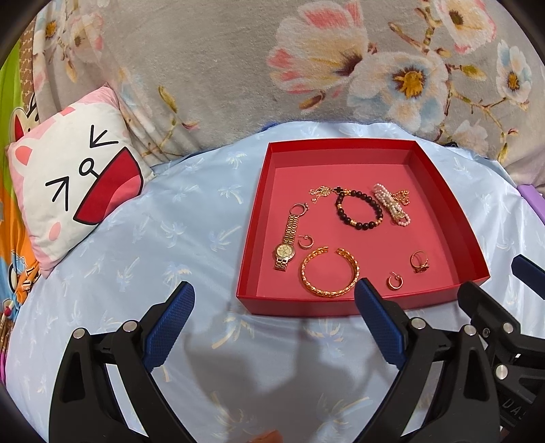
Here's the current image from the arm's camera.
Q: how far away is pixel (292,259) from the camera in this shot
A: Around 22.3 centimeters
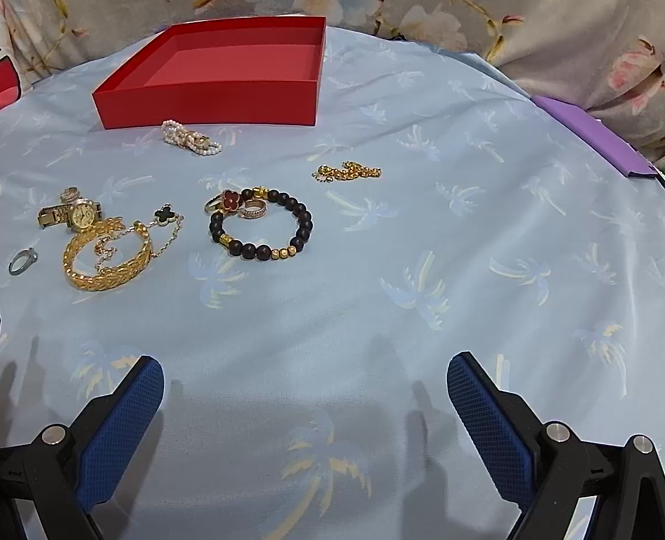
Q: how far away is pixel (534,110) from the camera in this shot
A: Around 47.7 centimeters
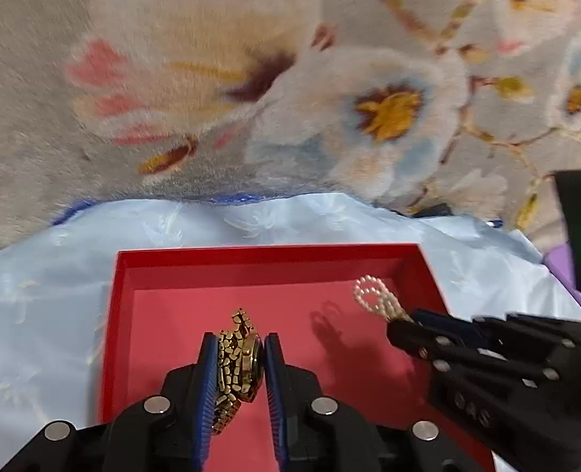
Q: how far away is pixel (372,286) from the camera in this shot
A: Around 22.0 centimeters
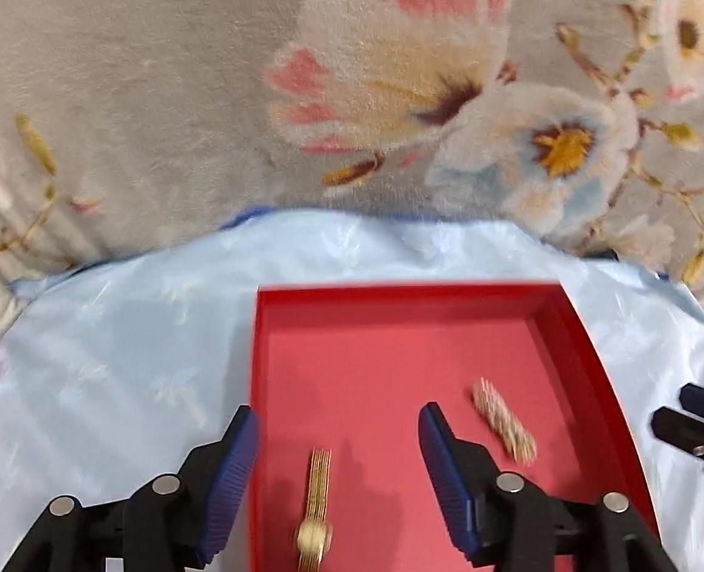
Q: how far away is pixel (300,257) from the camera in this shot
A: Around 32.8 centimeters
